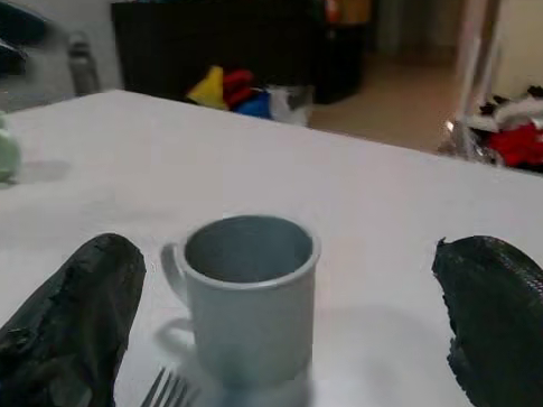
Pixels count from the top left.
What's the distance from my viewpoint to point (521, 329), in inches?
Approximately 2.9 inches.
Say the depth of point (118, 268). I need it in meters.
Approximately 0.084 meters.
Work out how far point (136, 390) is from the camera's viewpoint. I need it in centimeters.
Approximately 22.8 centimeters.
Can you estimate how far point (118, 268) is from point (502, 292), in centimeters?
Approximately 6.7 centimeters.
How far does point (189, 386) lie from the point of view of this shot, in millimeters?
Approximately 232 millimeters.
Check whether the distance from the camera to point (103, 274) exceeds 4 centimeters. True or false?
True.
